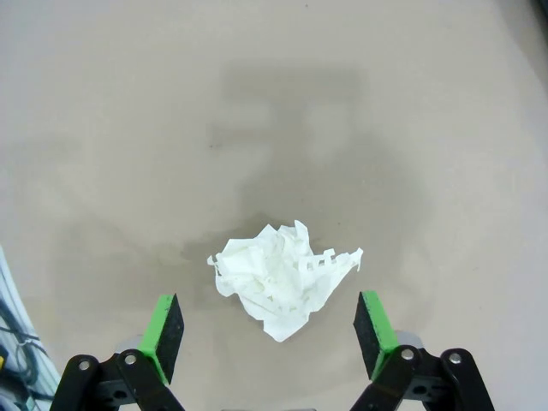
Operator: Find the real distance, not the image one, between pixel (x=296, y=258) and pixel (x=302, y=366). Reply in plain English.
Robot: The distance separating pixel (x=296, y=258) and pixel (x=302, y=366) is roughly 0.105 meters.
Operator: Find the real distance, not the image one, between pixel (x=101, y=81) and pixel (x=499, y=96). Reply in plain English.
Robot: The distance separating pixel (x=101, y=81) and pixel (x=499, y=96) is roughly 0.261 meters.
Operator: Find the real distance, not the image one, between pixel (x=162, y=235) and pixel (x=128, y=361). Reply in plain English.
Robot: The distance separating pixel (x=162, y=235) and pixel (x=128, y=361) is roughly 0.108 meters.
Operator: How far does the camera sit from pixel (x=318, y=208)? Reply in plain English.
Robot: The distance from the camera to pixel (x=318, y=208) comes out to 0.180 meters.
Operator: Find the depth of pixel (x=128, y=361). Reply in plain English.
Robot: Measured from the camera, pixel (x=128, y=361) is 0.084 meters away.
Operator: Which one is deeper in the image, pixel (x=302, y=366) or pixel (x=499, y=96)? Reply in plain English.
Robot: Out of pixel (x=499, y=96) and pixel (x=302, y=366), the one further from the camera is pixel (x=302, y=366).
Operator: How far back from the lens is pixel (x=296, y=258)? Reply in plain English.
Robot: The range from the camera to pixel (x=296, y=258) is 0.153 meters.
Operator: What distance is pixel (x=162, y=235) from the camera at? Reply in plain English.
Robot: As far as I can tell, pixel (x=162, y=235) is 0.184 meters from the camera.
